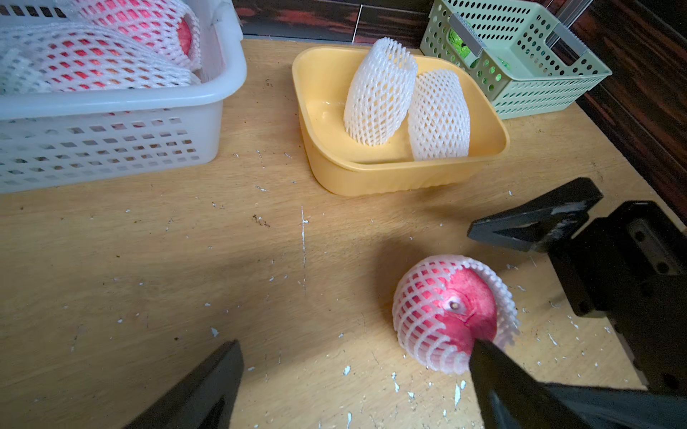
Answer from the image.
Does the yellow tray at x=354, y=168 lie closer than 20 centimetres to the tips of the claw? Return a boolean.
Answer: True
